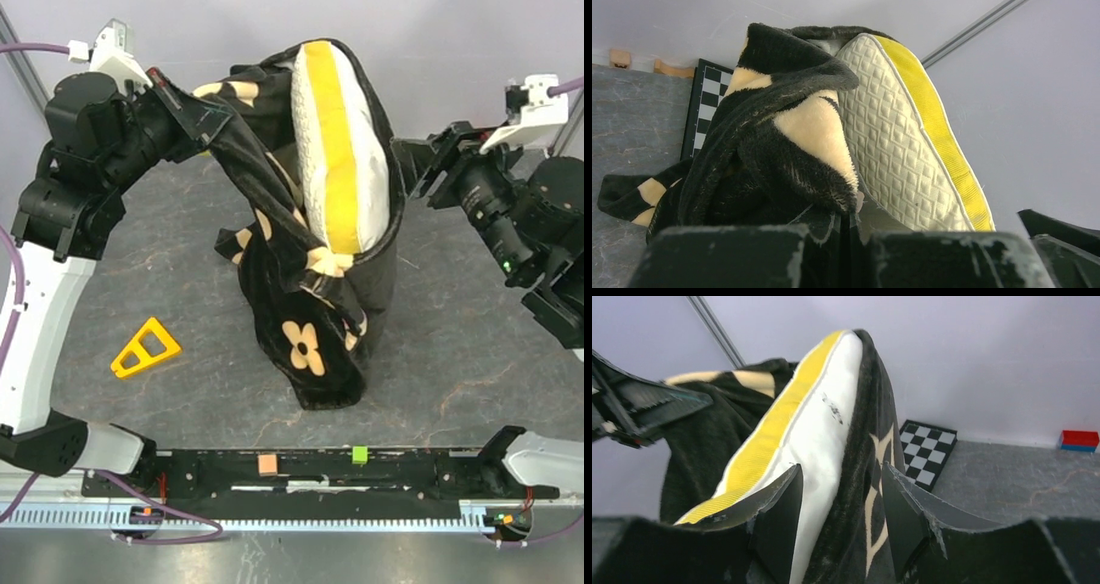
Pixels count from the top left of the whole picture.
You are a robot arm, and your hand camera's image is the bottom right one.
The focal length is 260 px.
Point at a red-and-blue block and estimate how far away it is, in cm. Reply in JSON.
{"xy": [1077, 440], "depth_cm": 60.9}
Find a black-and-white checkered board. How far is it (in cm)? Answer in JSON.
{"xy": [928, 449], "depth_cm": 71.4}
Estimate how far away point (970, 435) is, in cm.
74.1
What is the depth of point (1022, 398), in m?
0.612
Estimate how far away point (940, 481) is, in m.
0.681
